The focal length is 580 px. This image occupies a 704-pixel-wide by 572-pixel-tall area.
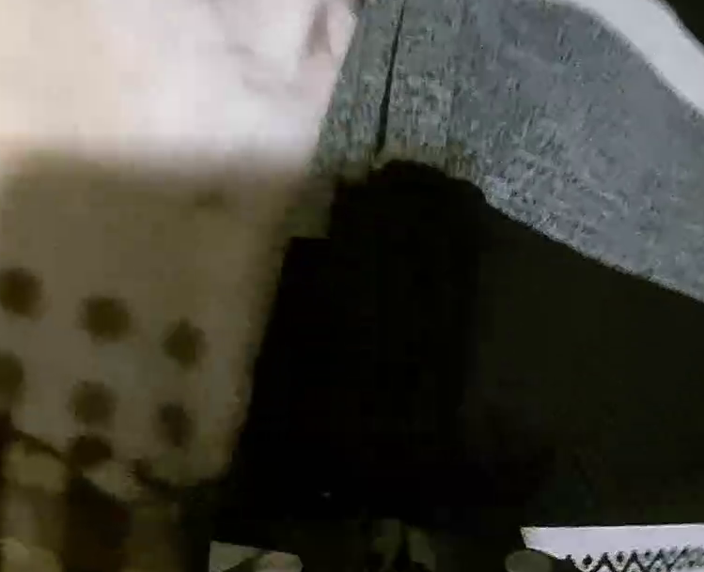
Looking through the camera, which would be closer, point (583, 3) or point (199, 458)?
point (199, 458)

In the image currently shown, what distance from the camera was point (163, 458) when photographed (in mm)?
130

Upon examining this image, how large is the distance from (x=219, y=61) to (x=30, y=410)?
100 millimetres

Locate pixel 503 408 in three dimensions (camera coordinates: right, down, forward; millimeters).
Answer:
(42, 34, 156)

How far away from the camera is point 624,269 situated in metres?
0.17

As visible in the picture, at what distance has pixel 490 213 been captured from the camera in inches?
6.20

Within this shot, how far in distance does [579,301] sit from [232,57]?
0.12 m

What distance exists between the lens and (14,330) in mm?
122

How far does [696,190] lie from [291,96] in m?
0.15

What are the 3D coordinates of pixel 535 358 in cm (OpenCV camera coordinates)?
(5.3, 2.1, 16.1)

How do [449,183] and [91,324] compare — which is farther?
[449,183]

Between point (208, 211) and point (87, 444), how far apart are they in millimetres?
64

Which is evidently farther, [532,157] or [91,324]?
[532,157]

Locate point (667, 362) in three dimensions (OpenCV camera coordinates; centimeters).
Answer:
(10.9, 2.6, 17.7)

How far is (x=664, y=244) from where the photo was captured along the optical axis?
180 mm

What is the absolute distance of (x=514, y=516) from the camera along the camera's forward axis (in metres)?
0.15

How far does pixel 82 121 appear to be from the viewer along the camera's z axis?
129 mm

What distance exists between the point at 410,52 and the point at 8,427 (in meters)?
0.14

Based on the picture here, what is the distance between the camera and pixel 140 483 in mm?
127

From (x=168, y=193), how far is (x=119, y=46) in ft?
0.14

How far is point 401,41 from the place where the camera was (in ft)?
0.49
